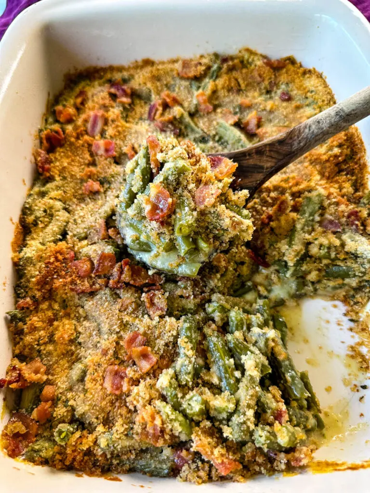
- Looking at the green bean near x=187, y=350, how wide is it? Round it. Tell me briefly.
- Roughly 1 cm.
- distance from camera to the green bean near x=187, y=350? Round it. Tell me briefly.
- Roughly 26 cm from the viewpoint.
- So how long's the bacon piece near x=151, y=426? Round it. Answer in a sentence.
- I'd guess 2 cm.
